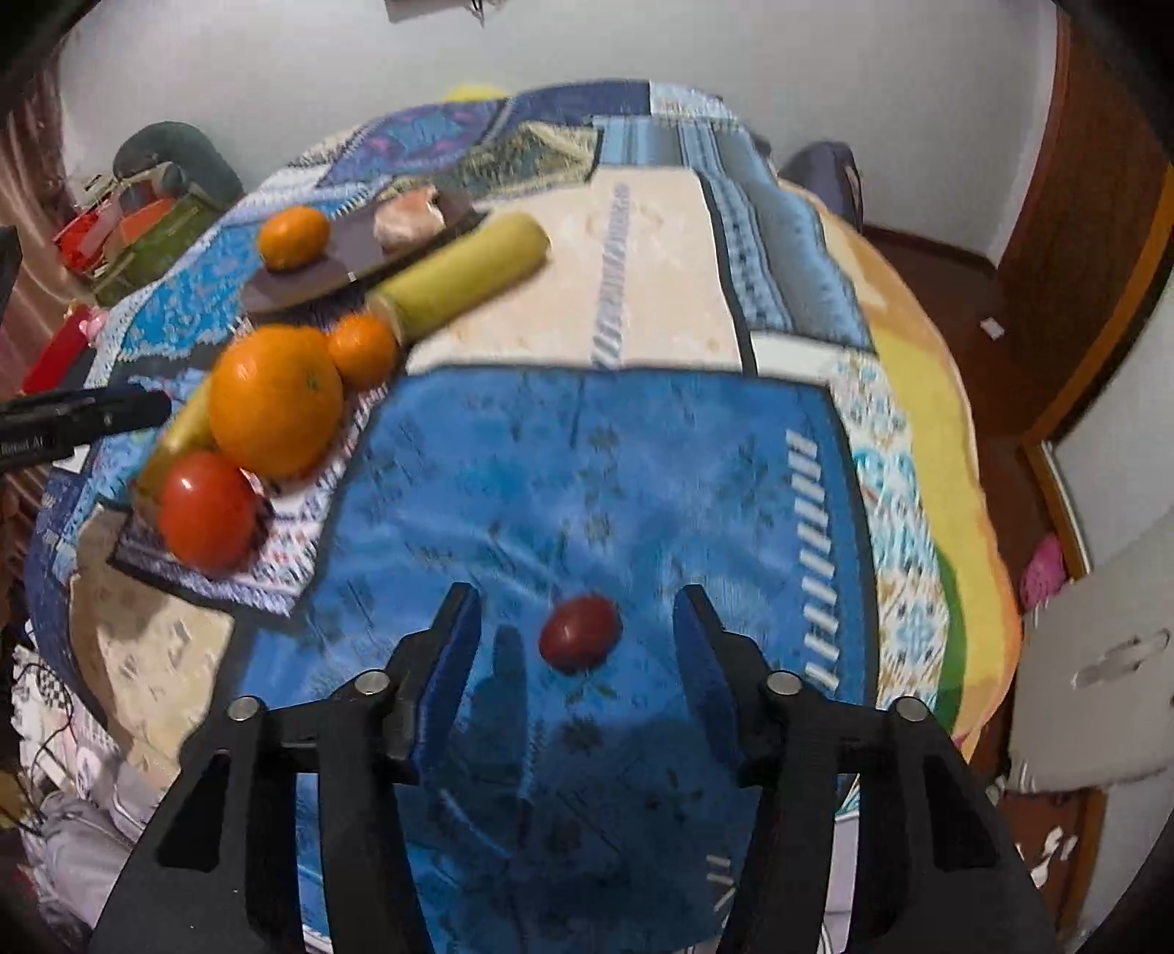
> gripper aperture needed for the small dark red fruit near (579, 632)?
About 2.2 cm
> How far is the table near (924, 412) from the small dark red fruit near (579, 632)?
About 21.2 cm
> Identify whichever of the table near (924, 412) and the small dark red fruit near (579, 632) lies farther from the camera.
The table
